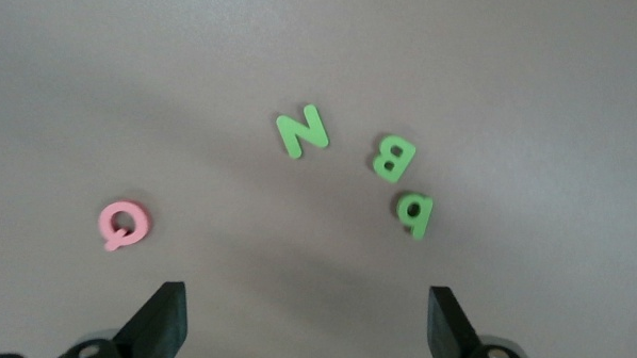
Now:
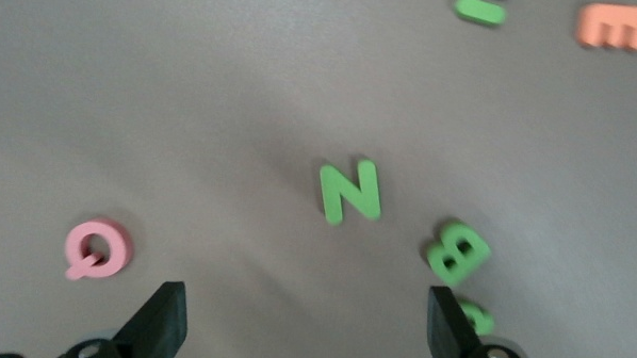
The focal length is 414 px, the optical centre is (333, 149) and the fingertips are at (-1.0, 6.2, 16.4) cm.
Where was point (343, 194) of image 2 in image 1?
[297, 134]
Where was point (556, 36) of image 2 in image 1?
out of view
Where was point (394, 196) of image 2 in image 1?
[336, 126]
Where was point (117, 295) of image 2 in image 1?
[147, 258]
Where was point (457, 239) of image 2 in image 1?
[390, 147]
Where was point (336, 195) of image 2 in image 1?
[292, 136]
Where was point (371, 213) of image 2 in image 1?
[322, 143]
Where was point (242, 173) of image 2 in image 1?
[219, 137]
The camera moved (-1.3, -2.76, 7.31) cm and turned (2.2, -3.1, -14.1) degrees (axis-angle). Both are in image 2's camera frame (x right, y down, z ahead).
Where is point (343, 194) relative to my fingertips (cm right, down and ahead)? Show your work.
In image 1: (297, 134)
Lens distortion: small
With the camera's turn undone = (297, 134) rotated by (-2.2, 3.1, 14.1) degrees = (322, 144)
Parallax in y = 144 - 194 = -50 px
Pixels from centre = 144 - 149 = -5 px
Depth = (focal length · move down - pixels from centre · move ahead) / parallax = (414 · (-2.76) - (-5) · 7.31) / (-50) = (-1142.64 - (-36.55)) / (-50) = -1106.09 / (-50) = 22.1 cm
Right of the camera = (x - centre x) · depth / focal length = (343 - 333) · 22.1 / 414 = 0.5 cm
Down from the camera = (y - centre y) · depth / focal length = (194 - 149) · 22.1 / 414 = 2.4 cm
Offset = (right, down, depth) - fingertips = (0.5, 2.4, 22.1) - (-1.0, 6.2, 16.4) = (1.5, -3.8, 5.7) cm
Between the fingers? no
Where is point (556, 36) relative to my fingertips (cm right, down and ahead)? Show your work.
In image 1: out of view, so can't triangulate
Depth ≈ 21.6 cm
Right of the camera ≈ 11.8 cm
Down from the camera ≈ -5.9 cm
Offset = (right, down, depth) - fingertips = (11.8, -5.9, 21.6) - (-1.0, 6.2, 16.4) = (12.8, -12.1, 5.2) cm
Between the fingers? no
